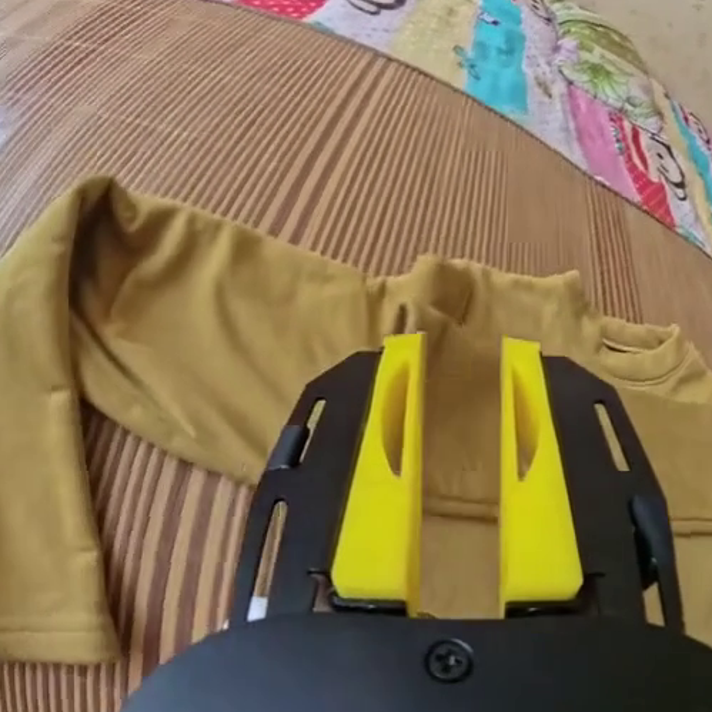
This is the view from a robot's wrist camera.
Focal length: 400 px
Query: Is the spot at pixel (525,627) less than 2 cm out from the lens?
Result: no
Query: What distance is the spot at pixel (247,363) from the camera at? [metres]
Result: 0.220 m
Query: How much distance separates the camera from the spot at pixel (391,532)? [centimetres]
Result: 7.1 cm
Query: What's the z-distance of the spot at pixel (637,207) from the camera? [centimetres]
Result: 44.5 cm
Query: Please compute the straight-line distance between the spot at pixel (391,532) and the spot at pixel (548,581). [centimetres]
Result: 3.0 cm
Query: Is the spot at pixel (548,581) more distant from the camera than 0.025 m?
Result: yes
